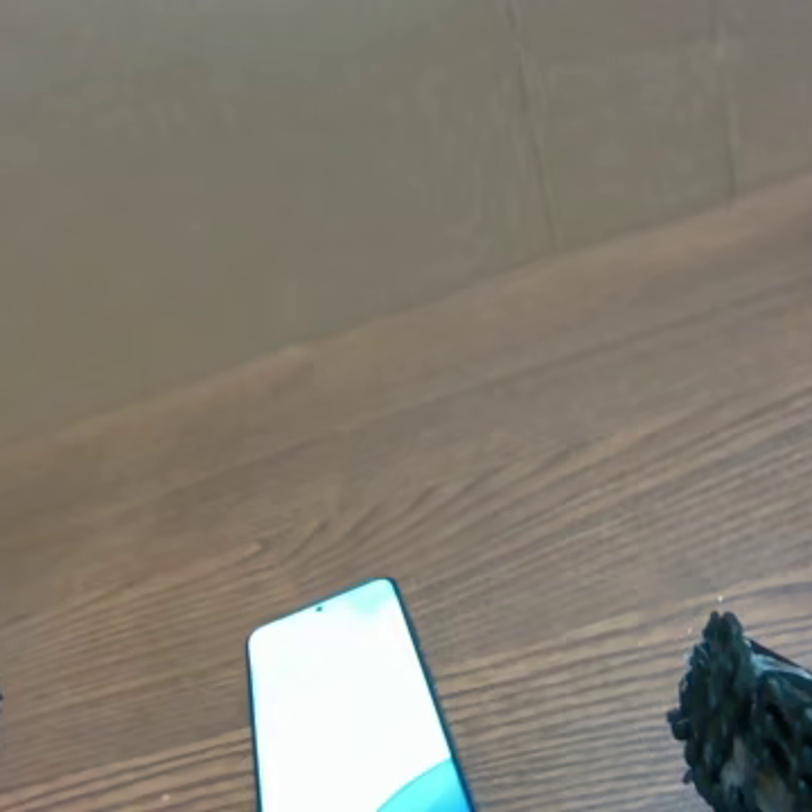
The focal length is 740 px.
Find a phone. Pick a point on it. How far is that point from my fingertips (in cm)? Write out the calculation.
Where the fingertips would meet: pixel (344, 666), depth ~ 9.5 cm
Phone: pixel (352, 734), depth ~ 27.5 cm
Forward = object depth - fingertip depth = 27.5 - 9.5 = 18.0 cm
Right of the fingertips ~ 0.1 cm
Down from the fingertips ~ 8.9 cm
Straight-line distance = sqrt(forward**2 + right**2 + down**2) = sqrt(18.0**2 + 0.1**2 + 8.9**2) = 20.1 cm
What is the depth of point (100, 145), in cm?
55.3
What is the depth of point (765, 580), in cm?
28.1
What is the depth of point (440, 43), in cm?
53.0
